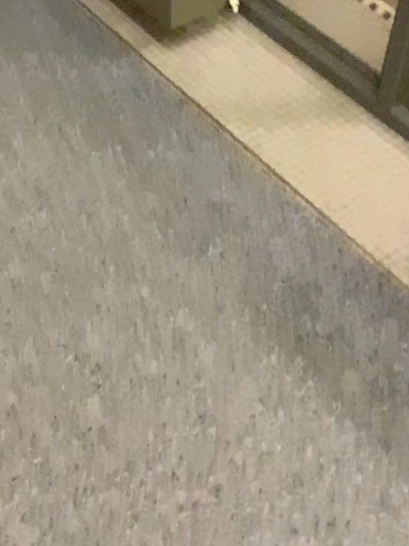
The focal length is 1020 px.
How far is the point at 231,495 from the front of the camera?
4.89ft

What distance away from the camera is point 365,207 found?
188 centimetres

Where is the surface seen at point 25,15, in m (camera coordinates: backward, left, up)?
(-2.19, 0.40, 0.57)

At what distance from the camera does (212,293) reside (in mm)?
1724

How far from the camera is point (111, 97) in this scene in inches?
79.9

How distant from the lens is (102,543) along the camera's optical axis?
1432 mm

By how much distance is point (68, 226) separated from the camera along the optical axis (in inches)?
71.0

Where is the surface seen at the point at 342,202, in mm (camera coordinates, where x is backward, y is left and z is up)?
(-1882, -251, 130)

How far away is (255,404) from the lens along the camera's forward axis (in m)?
1.59

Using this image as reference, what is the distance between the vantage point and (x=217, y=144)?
1.96m

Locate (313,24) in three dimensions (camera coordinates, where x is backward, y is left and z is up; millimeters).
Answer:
(-2211, -241, 543)

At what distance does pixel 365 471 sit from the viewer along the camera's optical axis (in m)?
1.53

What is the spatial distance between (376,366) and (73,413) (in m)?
0.48
